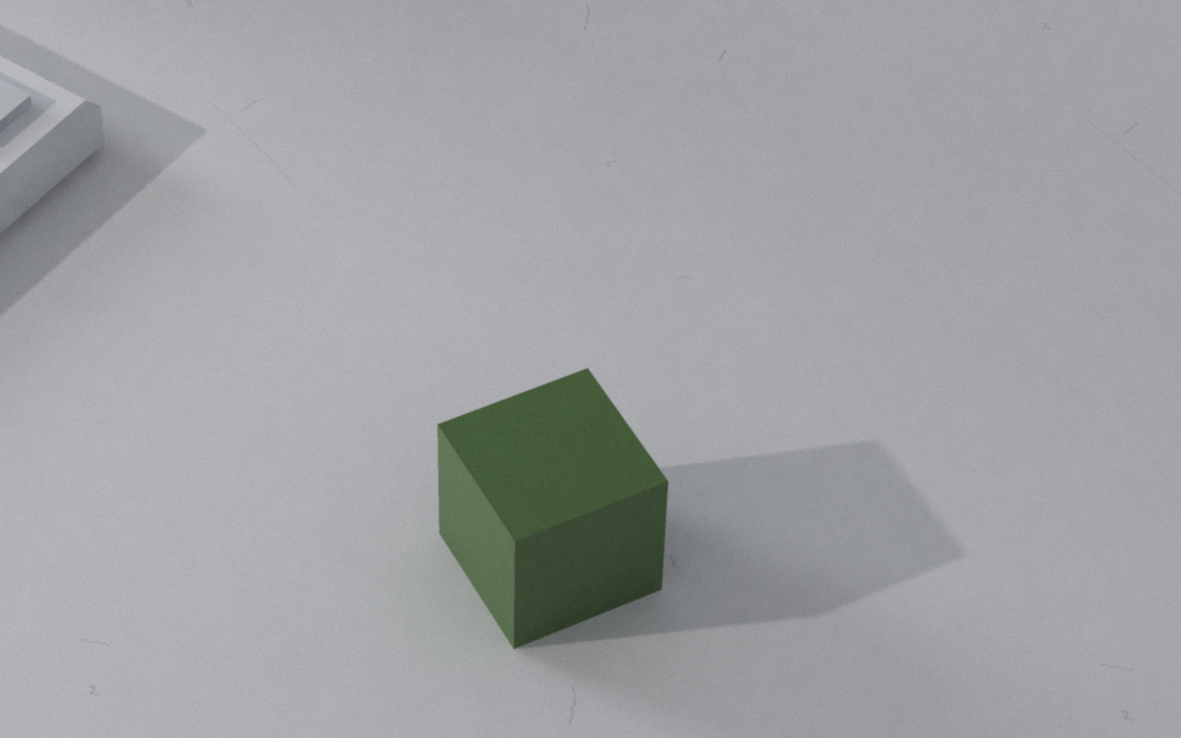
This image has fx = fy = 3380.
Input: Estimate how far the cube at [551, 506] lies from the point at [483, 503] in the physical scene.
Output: 1.2 cm
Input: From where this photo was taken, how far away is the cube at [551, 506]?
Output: 58.3 cm
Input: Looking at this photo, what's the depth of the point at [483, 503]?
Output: 58.7 cm
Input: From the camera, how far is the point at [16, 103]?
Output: 66.7 cm
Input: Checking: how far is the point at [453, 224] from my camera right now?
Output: 67.1 cm
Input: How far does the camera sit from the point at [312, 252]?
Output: 66.5 cm
